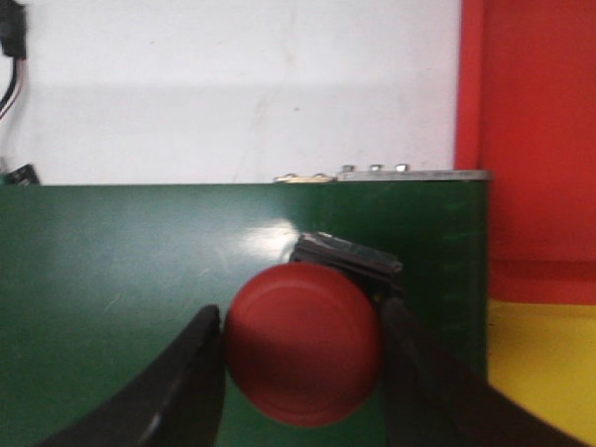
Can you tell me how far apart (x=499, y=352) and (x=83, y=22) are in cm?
34.6

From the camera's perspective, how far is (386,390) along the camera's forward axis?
105mm

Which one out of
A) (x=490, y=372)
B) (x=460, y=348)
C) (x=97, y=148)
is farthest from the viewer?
(x=97, y=148)

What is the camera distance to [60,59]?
0.330 meters

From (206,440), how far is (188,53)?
0.285m

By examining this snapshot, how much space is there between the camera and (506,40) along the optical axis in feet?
1.016

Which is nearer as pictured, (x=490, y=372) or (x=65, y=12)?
(x=490, y=372)

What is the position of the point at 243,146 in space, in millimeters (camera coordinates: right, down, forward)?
(-36, -51, 322)

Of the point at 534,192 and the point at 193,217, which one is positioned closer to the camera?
the point at 193,217

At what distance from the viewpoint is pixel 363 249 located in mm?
135

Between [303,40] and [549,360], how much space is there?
254mm

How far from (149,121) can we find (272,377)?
10.22 inches

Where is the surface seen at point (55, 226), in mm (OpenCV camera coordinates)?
(-126, 1, 255)

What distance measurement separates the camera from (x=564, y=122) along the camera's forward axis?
0.307m

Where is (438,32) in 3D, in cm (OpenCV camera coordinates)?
(9.1, -12.4, 31.5)

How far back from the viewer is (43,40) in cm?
33.1

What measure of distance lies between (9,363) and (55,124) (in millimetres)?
157

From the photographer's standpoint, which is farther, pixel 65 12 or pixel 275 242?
pixel 65 12

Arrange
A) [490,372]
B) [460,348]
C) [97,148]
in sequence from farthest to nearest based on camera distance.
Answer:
[97,148] → [490,372] → [460,348]

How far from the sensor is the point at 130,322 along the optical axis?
25.3 centimetres

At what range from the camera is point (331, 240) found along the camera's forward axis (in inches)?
5.40

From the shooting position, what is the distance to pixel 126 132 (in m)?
0.326

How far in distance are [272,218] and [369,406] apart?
0.105 m
